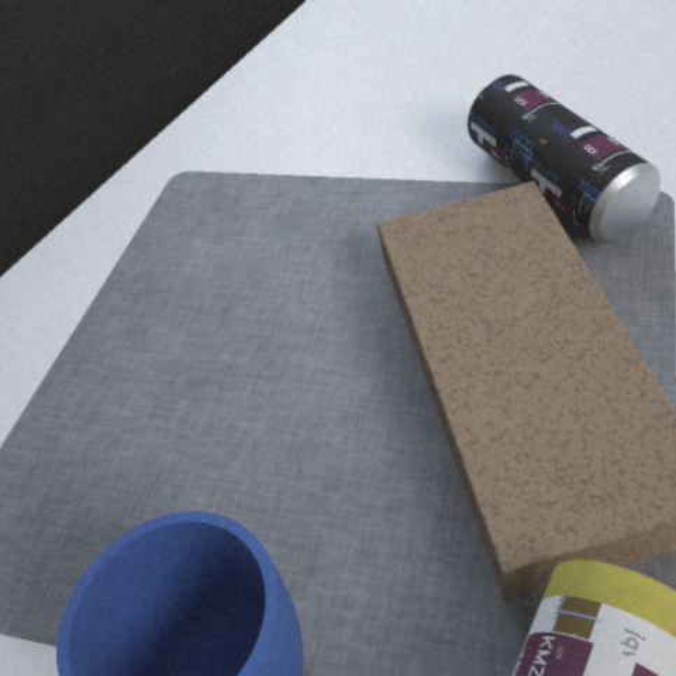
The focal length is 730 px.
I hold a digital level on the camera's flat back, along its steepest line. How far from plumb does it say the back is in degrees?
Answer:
49°.
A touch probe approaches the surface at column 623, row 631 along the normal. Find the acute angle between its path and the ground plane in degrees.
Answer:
90°.
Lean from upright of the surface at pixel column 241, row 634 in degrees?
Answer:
90°.
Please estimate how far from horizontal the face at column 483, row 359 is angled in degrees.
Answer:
0°.
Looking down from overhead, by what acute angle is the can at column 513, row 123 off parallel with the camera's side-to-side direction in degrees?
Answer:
62°.
